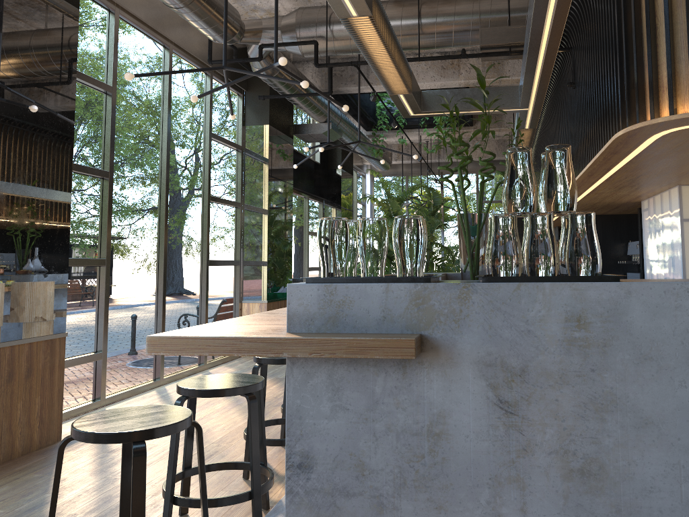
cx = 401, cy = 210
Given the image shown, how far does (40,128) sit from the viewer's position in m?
4.26

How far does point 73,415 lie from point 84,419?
341 centimetres

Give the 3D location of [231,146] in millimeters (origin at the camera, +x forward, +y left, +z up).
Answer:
(8213, 2344, 883)

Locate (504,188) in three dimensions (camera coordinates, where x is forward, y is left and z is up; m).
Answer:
(1.87, -0.32, 0.07)

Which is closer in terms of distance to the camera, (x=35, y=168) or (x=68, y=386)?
(x=35, y=168)

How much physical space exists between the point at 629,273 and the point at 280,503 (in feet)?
24.5

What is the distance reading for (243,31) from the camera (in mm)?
6182

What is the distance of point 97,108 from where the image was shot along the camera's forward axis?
218 inches

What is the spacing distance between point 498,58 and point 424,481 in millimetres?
5011

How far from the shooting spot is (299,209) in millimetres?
11096

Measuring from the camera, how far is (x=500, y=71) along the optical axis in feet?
28.9

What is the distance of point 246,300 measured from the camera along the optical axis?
837 cm

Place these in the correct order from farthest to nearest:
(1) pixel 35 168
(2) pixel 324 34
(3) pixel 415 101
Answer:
1. (2) pixel 324 34
2. (1) pixel 35 168
3. (3) pixel 415 101

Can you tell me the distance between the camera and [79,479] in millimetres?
3560

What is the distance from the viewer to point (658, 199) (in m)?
6.74

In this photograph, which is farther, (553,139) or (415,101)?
(553,139)

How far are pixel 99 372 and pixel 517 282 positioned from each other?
4.95 m

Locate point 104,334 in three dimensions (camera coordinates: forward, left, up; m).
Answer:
(5.48, 2.72, -1.14)

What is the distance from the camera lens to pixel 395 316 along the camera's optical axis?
1.81 meters

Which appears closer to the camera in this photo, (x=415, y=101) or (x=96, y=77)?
(x=415, y=101)

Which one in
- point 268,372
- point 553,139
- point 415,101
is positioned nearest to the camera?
point 415,101

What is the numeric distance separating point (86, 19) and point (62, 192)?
74.5 inches

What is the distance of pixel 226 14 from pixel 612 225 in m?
6.89
